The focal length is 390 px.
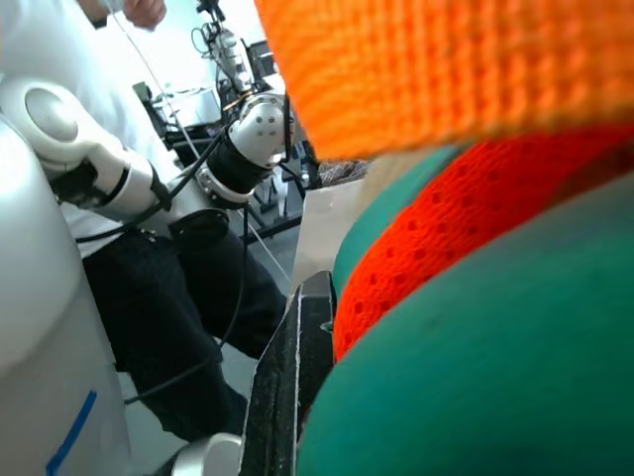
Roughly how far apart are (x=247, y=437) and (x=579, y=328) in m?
0.052

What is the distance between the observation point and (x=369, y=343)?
56 mm

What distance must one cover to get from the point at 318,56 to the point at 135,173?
0.330 m

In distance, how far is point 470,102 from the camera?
6.1 cm

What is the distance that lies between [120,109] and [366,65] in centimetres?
52.0

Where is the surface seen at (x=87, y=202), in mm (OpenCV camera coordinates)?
(-192, -30, 333)

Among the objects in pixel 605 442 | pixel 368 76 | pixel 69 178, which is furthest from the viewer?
pixel 69 178

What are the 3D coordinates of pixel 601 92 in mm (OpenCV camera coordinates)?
(39, -19, 52)

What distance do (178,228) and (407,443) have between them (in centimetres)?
43.1

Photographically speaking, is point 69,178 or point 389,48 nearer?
point 389,48

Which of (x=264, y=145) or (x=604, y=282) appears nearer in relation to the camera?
(x=604, y=282)

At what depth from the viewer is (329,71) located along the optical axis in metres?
0.068

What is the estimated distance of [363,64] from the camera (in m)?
0.063

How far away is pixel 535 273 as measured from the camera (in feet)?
0.166

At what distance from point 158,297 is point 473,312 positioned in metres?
0.574

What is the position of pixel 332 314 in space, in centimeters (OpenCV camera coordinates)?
(0.4, 1.4, 7.4)

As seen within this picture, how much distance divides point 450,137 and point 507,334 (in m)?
0.034

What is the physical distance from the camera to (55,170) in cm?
28.9

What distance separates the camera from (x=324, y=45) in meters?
0.067

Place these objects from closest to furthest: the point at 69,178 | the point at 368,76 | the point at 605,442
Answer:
the point at 605,442
the point at 368,76
the point at 69,178

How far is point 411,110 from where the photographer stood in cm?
6.4

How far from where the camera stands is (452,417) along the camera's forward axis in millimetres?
49

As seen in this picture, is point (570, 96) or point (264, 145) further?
point (264, 145)
